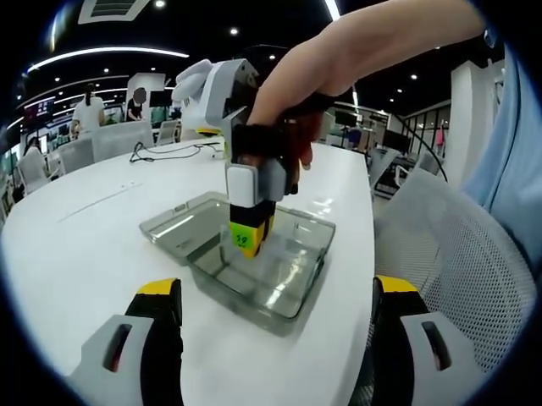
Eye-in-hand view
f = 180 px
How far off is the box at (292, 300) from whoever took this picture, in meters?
It's roughly 0.171 m from the lens.

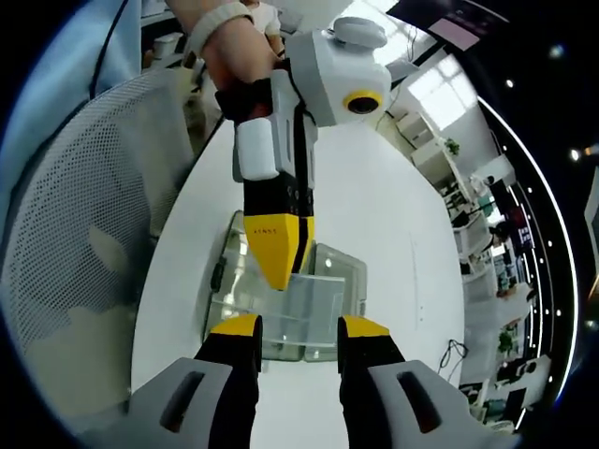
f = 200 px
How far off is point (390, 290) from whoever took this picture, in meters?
It's roughly 0.391 m from the lens.

